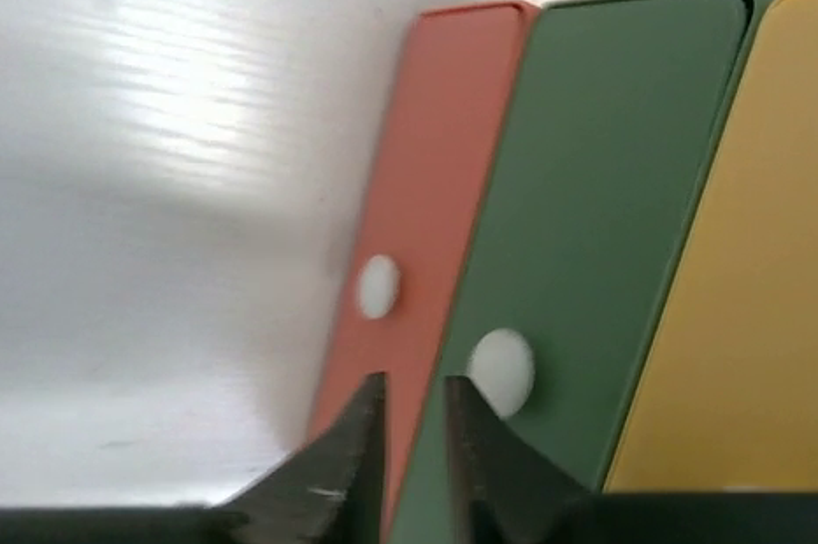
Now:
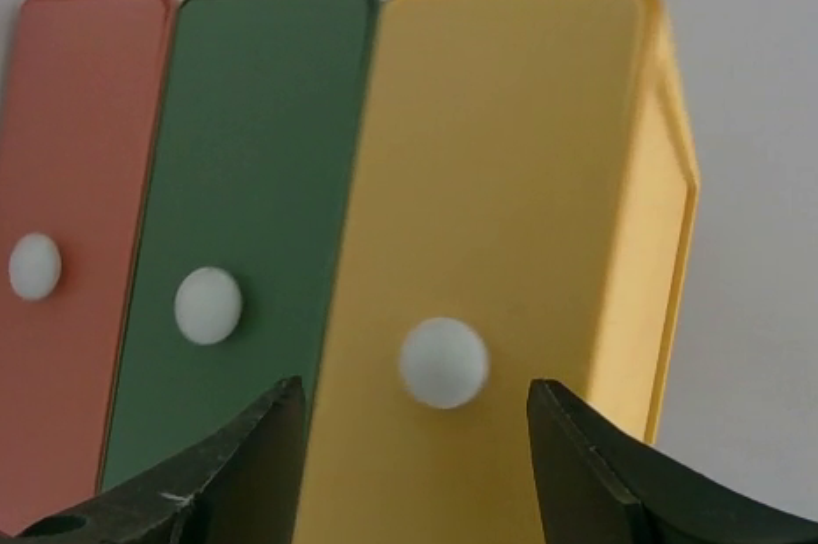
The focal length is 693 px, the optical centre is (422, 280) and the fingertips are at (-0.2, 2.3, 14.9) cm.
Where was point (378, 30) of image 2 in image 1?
[754, 39]
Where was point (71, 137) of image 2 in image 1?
[424, 161]
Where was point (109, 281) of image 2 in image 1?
[431, 316]
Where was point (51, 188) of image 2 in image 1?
[403, 212]
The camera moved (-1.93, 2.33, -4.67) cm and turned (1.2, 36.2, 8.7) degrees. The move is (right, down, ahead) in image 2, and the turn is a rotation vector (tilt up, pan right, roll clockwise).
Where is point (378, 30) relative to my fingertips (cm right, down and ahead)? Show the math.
Same point in image 1: (754, 39)
Lens distortion: small
Corrected for the turn = (754, 39) rotated by (-1.2, -36.2, -8.7) degrees = (257, 60)
Disparity in x = 257 - 378 = -121 px
Pixels from centre = 257 - 422 = -165 px
Depth = (focal length * move right - pixels from centre * move ahead) / disparity = (693 * (-1.93) - (-165) * (-4.67)) / (-121) = (-1337.49 - 770.55) / (-121) = -2108.04 / (-121) = 17.4 cm
Right of the camera = (x - centre x) * depth / focal length = (378 - 422) * 17.4 / 693 = -1.1 cm
Down from the camera = (y - centre y) * depth / focal length = (30 - 280) * 17.4 / 693 = -6.3 cm
From the fingertips = (right, down, depth) - fingertips = (-1.1, -6.3, 17.4) - (-0.2, 2.3, 14.9) = (-0.9, -8.6, 2.5) cm
If I closed now, would that point be between the fingertips? no
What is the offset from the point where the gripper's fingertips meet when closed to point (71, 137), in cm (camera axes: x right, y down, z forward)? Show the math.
Same point in image 1: (424, 161)
Lens distortion: small
Corrected for the turn = (424, 161) rotated by (-1.2, -36.2, -8.7) degrees = (-103, 190)
Disparity in x = -103 - 71 = -174 px
Pixels from centre = -103 - 422 = -525 px
Depth = (focal length * move right - pixels from centre * move ahead) / disparity = (693 * (-1.93) - (-525) * (-4.67)) / (-174) = (-1337.49 - 2451.75) / (-174) = -3789.24 / (-174) = 21.8 cm
Right of the camera ~ -11.2 cm
Down from the camera ~ -4.5 cm
From the fingertips = (right, down, depth) - fingertips = (-11.2, -4.5, 21.8) - (-0.2, 2.3, 14.9) = (-11.0, -6.8, 6.9) cm
If I closed now, would that point be between the fingertips? no
